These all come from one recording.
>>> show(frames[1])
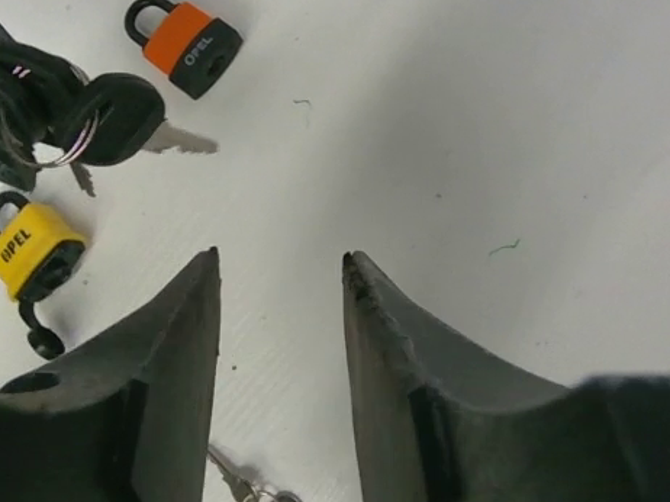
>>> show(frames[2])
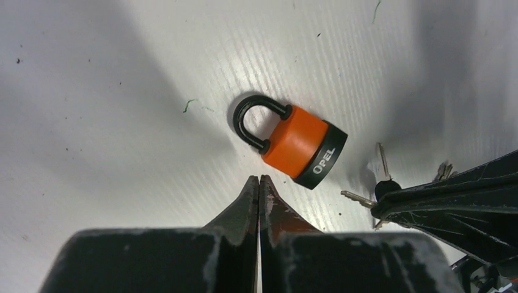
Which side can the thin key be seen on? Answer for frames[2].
right
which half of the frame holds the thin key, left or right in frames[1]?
left
